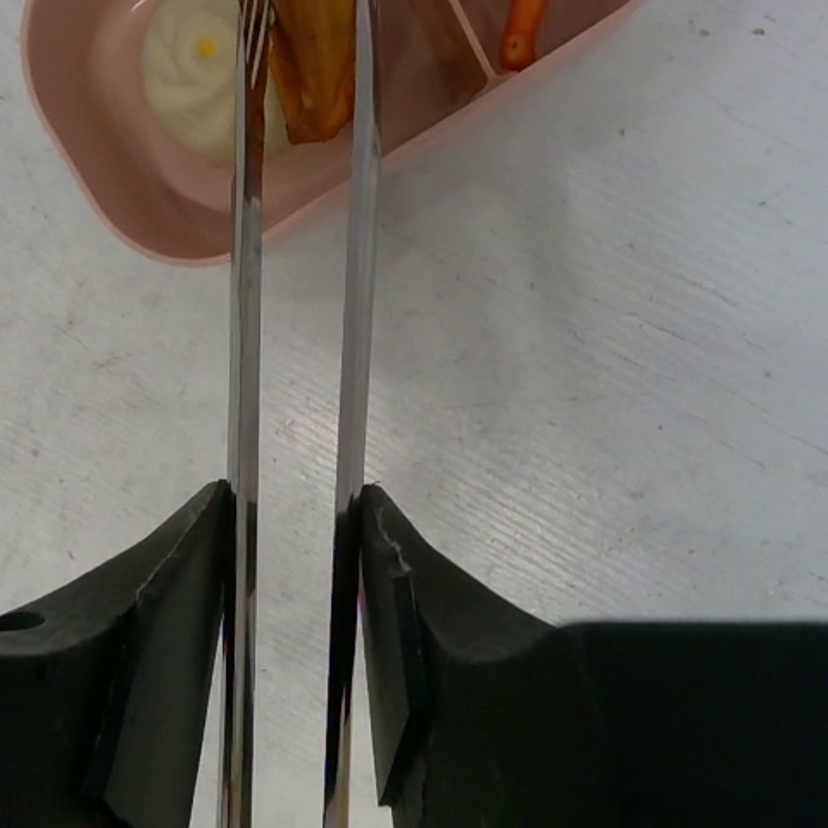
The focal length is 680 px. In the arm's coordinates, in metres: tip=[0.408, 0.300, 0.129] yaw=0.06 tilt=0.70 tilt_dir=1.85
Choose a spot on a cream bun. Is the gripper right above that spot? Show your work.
Cream bun: pixel (190, 52)
Spot straight below the gripper: (360, 409)
Gap right in the picture ~ -0.044 m
Gap up in the picture ~ 0.112 m
Picture right, in the arm's axes = (cos(yaw), sin(yaw)) = (cos(0.06), sin(0.06)) = (0.998, 0.060)
Picture up, in the arm's axes = (-sin(yaw), cos(yaw)) = (-0.060, 0.998)
Move = gap right * picture right + gap up * picture up = -0.044 * (0.998, 0.060) + 0.112 * (-0.060, 0.998) = (-0.051, 0.109) m
Target = tip + move = (0.408, 0.300) + (-0.051, 0.109) = (0.357, 0.409) m
Distance to move = sqrt((-0.051)**2 + 0.109**2) = 0.120 m
Lined up (within 0.02 m)? 0.120 >= 0.02, so no
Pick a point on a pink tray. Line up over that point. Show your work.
Pink tray: pixel (88, 121)
Spot straight below the gripper: (360, 409)
Gap right in the picture ~ -0.086 m
Gap up in the picture ~ 0.098 m
Picture right, in the arm's axes = (cos(yaw), sin(yaw)) = (cos(0.06), sin(0.06)) = (0.998, 0.060)
Picture up, in the arm's axes = (-sin(yaw), cos(yaw)) = (-0.060, 0.998)
Move = gap right * picture right + gap up * picture up = -0.086 * (0.998, 0.060) + 0.098 * (-0.060, 0.998) = (-0.092, 0.093) m
Target = tip + move = (0.408, 0.300) + (-0.092, 0.093) = (0.316, 0.393) m
Distance to move = sqrt((-0.092)**2 + 0.093**2) = 0.131 m
Lined up already (within 0.02 m)? 0.131 >= 0.02, so no
